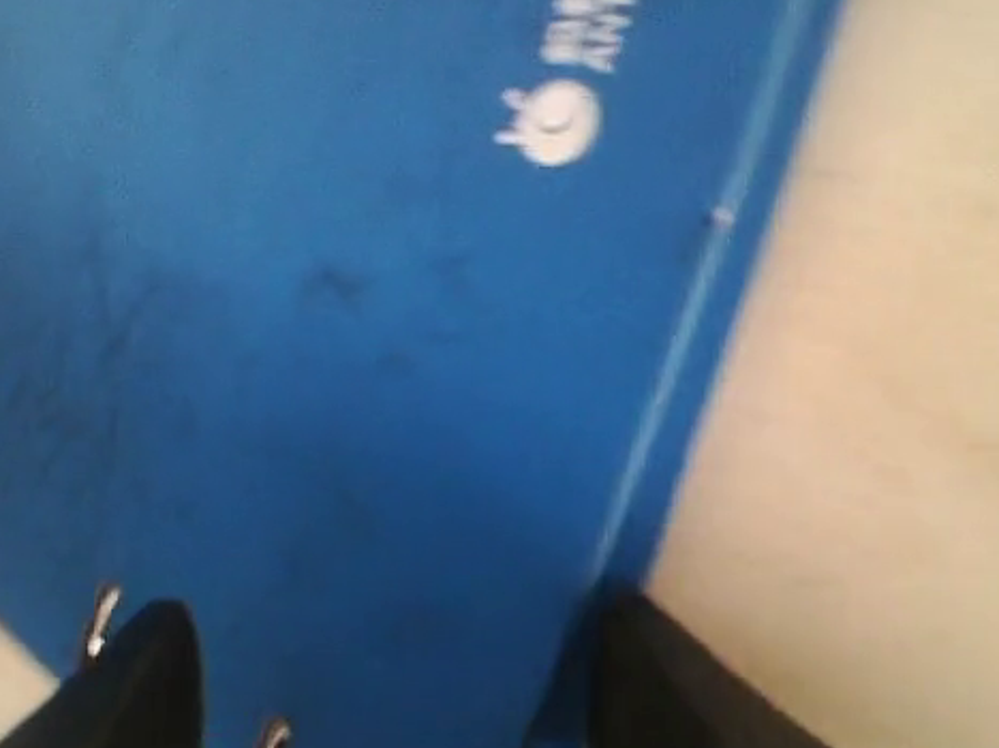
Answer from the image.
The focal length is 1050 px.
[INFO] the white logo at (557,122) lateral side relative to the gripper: right
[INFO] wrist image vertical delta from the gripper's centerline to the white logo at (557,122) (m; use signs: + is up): +0.059
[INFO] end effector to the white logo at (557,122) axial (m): 0.016
